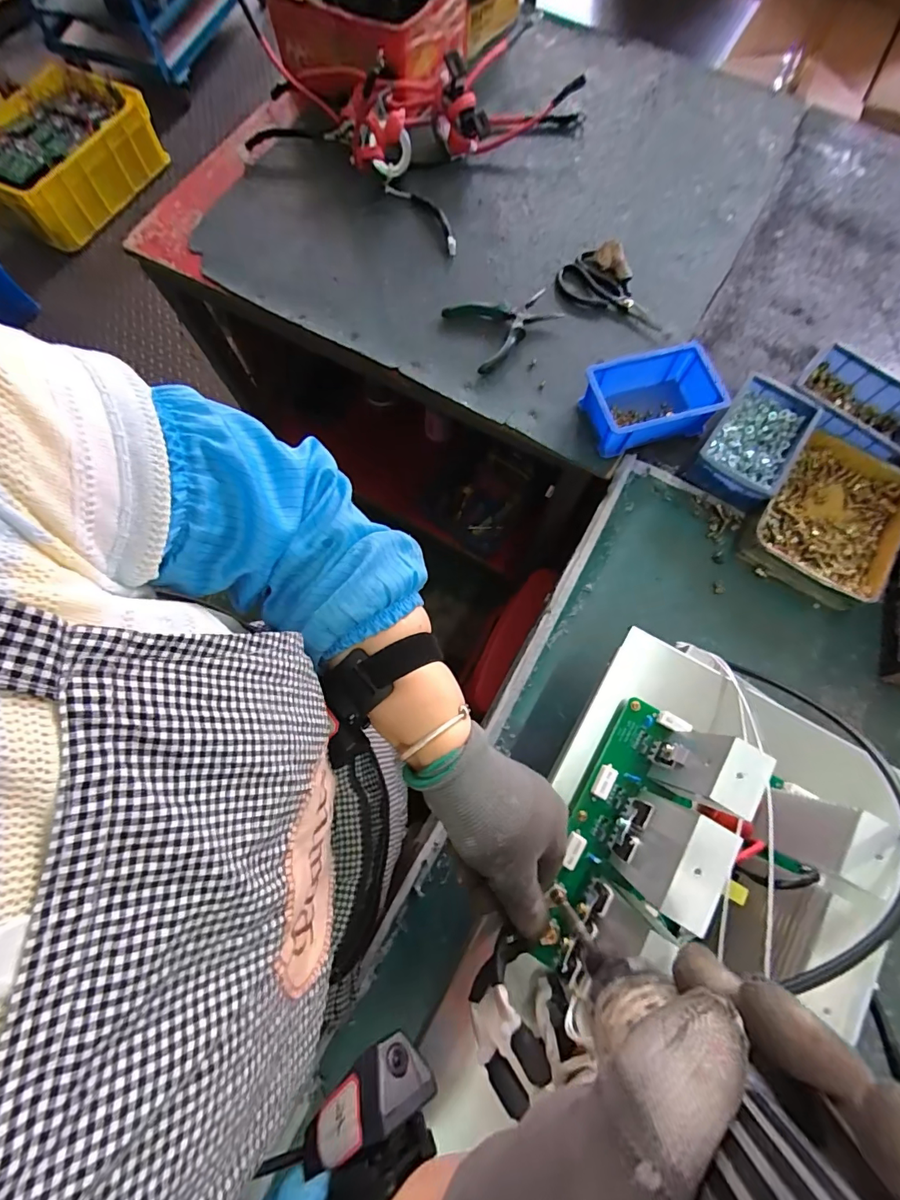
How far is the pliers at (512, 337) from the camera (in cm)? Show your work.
Opposite edges: (476, 372), (564, 316)
Real size parallel to the image plane ≈ 14.1 cm
Size in the image = sqrt((564 - 476)^2 + (372 - 316)^2) = 104 px
Focal length ≈ 460 px
Distance from the camera = focal length * real size / size in the image = 460 * 14.1 / 104 = 62.4 cm
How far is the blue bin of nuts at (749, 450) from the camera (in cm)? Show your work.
Opposite edges: (786, 387), (720, 498)
Real size parallel to the image plane ≈ 15.6 cm
Size in the image = sqrt((786 - 720)^2 + (498 - 387)^2) = 129 px
Distance from the camera = focal length * real size / size in the image = 460 * 15.6 / 129 = 55.6 cm
